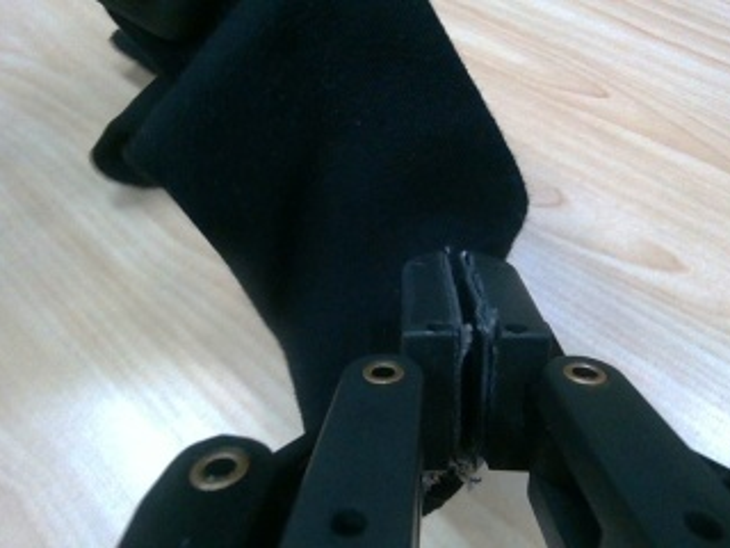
Please verify whether the lens is less than 210 mm from the spot at pixel (x=420, y=183). Format: JSON
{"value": true}
Say which is more distant from the camera: the cloth located at (x=345, y=172) or the spot at pixel (x=85, y=364). Format: JSON
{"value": "spot at pixel (x=85, y=364)"}
I'm trying to tell which is farther from the camera, the spot at pixel (x=452, y=309) or the spot at pixel (x=484, y=213). Format: JSON
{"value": "spot at pixel (x=484, y=213)"}
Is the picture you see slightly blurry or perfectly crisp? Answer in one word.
Blurry
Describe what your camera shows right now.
My black gripper is in the foreground, with its two fingertips closed together and brass-coloured rings at its joints. Beyond and beneath it, a dark piece of fabric is spread out and bunched up towards the upper left. Pale wood grain shows around it, with a bright patch of reflected light at the lower left.
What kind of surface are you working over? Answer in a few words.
A light wood-grain surface
In terms of distance from the camera, does the spot at pixel (x=564, y=254) exceed the spot at pixel (x=39, y=135)? Format: JSON
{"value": false}
